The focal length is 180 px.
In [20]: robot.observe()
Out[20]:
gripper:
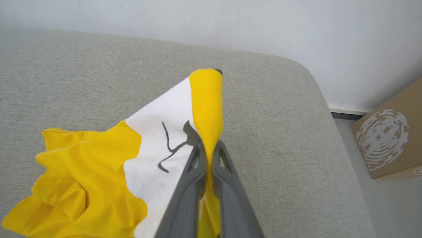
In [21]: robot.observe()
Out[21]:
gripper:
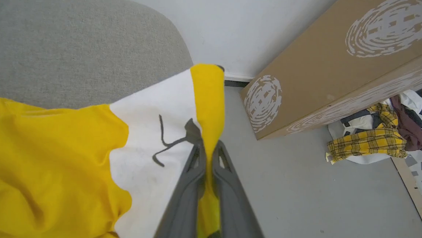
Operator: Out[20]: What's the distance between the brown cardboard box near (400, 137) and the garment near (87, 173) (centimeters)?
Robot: It's about 85.3 centimetres.
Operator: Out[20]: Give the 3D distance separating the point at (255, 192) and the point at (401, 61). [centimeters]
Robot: 69.5 centimetres or so.
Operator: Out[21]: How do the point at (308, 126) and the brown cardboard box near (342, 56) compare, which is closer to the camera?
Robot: Closer: the brown cardboard box near (342, 56)
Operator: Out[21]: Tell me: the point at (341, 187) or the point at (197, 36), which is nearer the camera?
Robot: The point at (197, 36) is nearer.
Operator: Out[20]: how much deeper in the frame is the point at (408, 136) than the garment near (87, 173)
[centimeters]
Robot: 39.1 centimetres farther.
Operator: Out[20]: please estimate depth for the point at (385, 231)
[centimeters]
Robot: Roughly 56.4 centimetres.
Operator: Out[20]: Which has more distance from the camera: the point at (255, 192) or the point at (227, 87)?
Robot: The point at (227, 87), I'd say.
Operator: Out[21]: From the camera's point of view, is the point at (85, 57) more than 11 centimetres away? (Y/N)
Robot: Y
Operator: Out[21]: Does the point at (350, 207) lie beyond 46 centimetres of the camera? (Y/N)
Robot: Y
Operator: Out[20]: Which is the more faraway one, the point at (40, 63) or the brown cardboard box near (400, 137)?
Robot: Probably the brown cardboard box near (400, 137).
